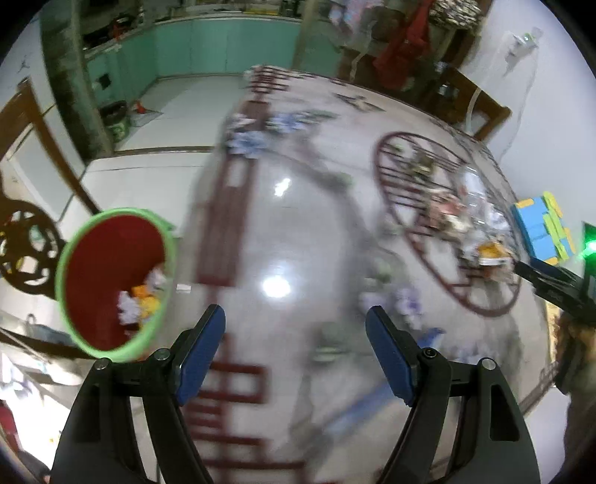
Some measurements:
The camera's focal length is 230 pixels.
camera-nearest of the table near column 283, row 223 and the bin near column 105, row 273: The table.
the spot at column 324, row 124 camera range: 36.8cm.
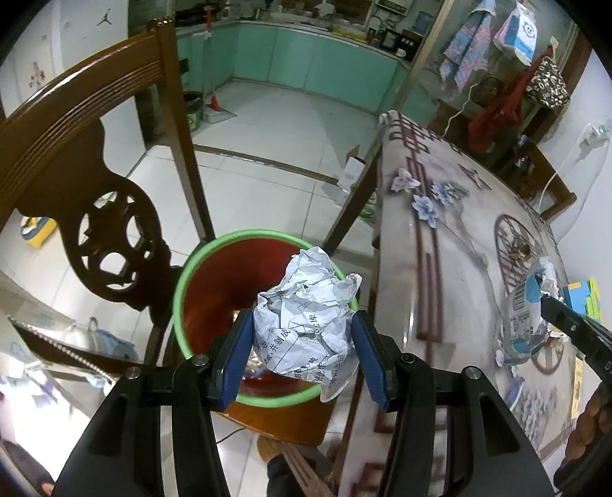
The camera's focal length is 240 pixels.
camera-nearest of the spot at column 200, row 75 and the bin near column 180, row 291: The bin near column 180, row 291.
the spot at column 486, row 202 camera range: 43.3cm.
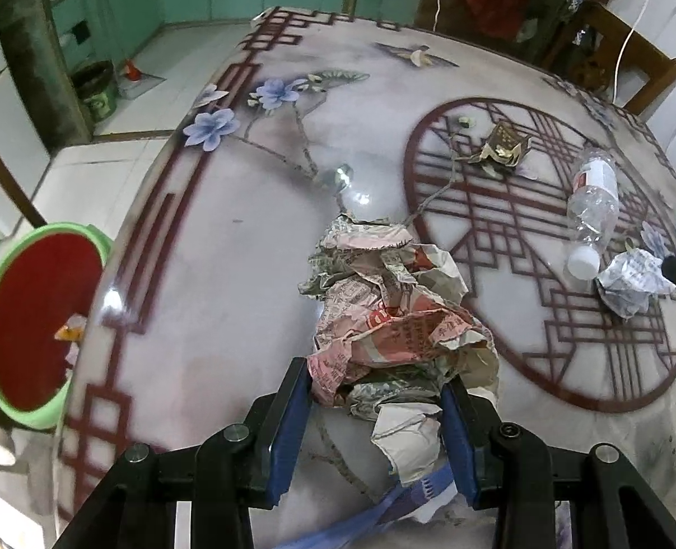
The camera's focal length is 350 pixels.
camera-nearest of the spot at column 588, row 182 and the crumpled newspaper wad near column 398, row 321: The crumpled newspaper wad near column 398, row 321.
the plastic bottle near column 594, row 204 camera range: 26.3cm.
